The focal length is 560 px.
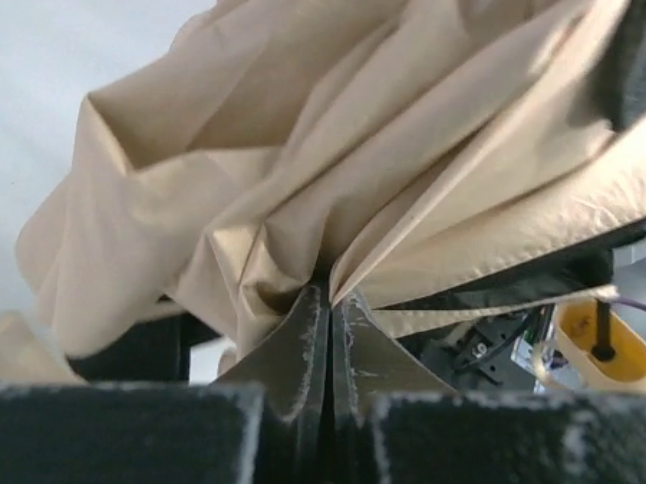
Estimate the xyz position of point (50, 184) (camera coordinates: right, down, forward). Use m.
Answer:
(-0.206, -0.044, 0.424)

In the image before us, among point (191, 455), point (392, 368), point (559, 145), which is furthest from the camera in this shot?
point (559, 145)

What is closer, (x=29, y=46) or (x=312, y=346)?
(x=312, y=346)

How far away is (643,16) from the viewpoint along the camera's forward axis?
5.12 inches

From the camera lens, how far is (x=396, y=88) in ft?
0.397

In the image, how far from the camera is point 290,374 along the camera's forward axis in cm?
8.4

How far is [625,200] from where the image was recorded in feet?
0.515

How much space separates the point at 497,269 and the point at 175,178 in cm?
8.9

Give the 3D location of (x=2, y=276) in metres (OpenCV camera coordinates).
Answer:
(-0.215, 0.023, 0.378)

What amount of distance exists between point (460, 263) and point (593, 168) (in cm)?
4.7

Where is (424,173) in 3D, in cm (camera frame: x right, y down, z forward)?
(2.3, -1.6, 12.4)

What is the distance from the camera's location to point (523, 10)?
120mm

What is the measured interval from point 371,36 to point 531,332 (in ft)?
1.556

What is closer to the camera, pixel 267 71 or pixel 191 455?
pixel 191 455

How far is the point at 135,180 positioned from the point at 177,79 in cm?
2.9

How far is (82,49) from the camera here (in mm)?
496

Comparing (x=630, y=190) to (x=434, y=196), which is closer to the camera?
(x=434, y=196)

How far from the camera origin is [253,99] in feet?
0.469

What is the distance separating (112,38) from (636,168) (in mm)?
491

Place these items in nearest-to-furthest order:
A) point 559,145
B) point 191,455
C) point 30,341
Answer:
point 191,455, point 559,145, point 30,341

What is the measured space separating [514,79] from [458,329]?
421mm

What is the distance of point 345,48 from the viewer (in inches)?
5.32

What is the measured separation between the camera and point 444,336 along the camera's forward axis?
50.1 centimetres
